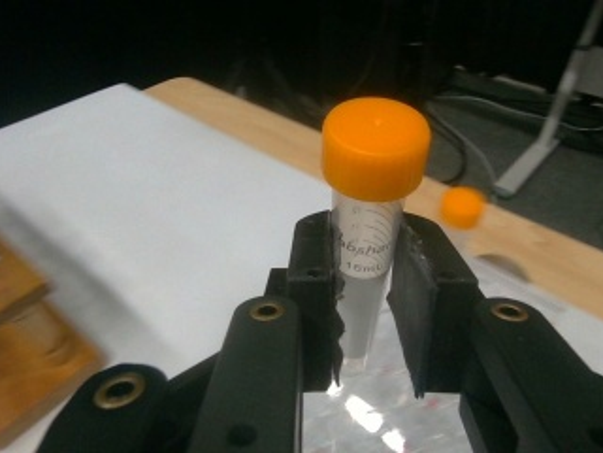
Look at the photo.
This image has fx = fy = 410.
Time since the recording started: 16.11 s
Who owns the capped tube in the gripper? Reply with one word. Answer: Unknown
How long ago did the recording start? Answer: The recording started 16.11 s ago.
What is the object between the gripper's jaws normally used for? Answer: It is normally used for holding small samples or liquids.
Estimate the depth separation of point column 117, row 76 relative to the orange cap near column 374, row 150. Answer: 46.7 inches
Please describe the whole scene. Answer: A black gripper holds a clear plastic tube with an orange cap above a table covered by a white sheet. Another orange cap is blurred behind it, and part of a wooden object is visible at the left. Beyond the table are a dark background, some cables and a metal stand leg.
Can you tell how far point column 311, row 57 is from the camera? Answer: 58.9 inches
